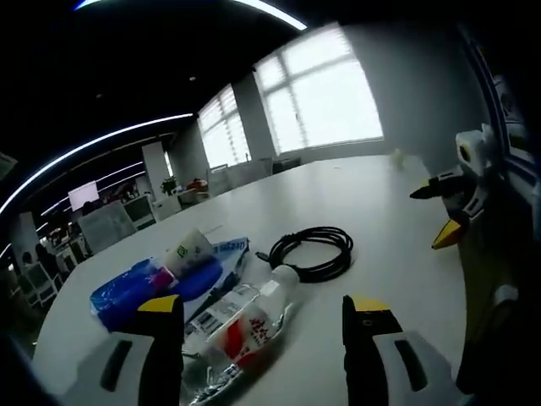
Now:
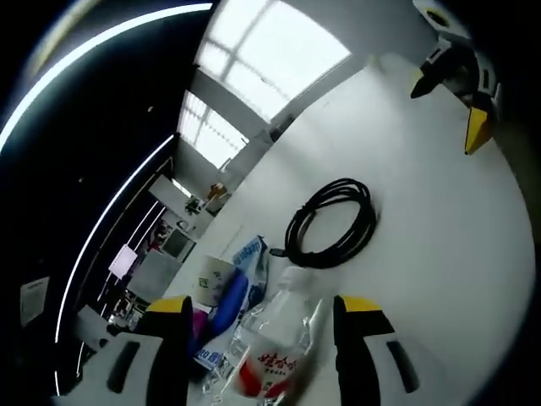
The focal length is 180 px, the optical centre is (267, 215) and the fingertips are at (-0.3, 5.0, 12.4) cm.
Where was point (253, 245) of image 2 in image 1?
[237, 243]
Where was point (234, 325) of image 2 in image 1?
[204, 296]
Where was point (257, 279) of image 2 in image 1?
[235, 269]
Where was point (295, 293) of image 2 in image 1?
[281, 285]
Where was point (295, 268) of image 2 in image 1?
[287, 267]
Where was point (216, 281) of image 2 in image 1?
[192, 256]
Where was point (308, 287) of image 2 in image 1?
[292, 286]
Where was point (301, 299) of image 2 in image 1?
[285, 291]
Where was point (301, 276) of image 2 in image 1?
[291, 275]
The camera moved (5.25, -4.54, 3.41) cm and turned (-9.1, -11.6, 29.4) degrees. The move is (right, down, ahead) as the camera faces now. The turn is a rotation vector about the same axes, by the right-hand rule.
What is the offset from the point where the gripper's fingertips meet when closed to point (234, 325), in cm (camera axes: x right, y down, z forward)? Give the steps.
In image 1: (204, 296)
Lens distortion: noticeable, but triangulation still works here
With the camera's turn undone = (204, 296) rotated by (9.1, 11.6, -29.4) degrees = (280, 273)
Disparity in y = 273 − 325 = -52 px
Pixels from centre = 273 − 215 = 58 px
Depth = (focal length × move down − pixels from centre × move ahead) ÷ disparity = (180 × (-4.54) − 58 × 3.41) ÷ (-52) = (-817.2 − 197.78) ÷ (-52) = -1014.98 ÷ (-52) = 19.5 cm
Right of the camera ≈ -4.1 cm
Down from the camera ≈ 14.0 cm
Offset = (right, down, depth) − fingertips = (-4.1, 14.0, 19.5) − (-0.3, 5.0, 12.4) = (-3.8, 9.0, 7.1) cm
Is that point where the fingertips would close? no
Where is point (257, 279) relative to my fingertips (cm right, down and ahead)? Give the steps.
In image 1: (235, 269)
Lens distortion: small
With the camera's turn undone = (235, 269) rotated by (9.1, 11.6, -29.4) degrees = (293, 239)
Disparity in y = 239 − 279 = -40 px
Pixels from centre = 239 − 215 = 24 px
Depth = (focal length × move down − pixels from centre × move ahead) ÷ disparity = (180 × (-4.54) − 24 × 3.41) ÷ (-40) = (-817.2 − 81.84) ÷ (-40) = -899.04 ÷ (-40) = 22.5 cm
Right of the camera ≈ -1.3 cm
Down from the camera ≈ 8.4 cm
Offset = (right, down, depth) − fingertips = (-1.3, 8.4, 22.5) − (-0.3, 5.0, 12.4) = (-1.0, 3.4, 10.1) cm
Is that point where the fingertips would close? no
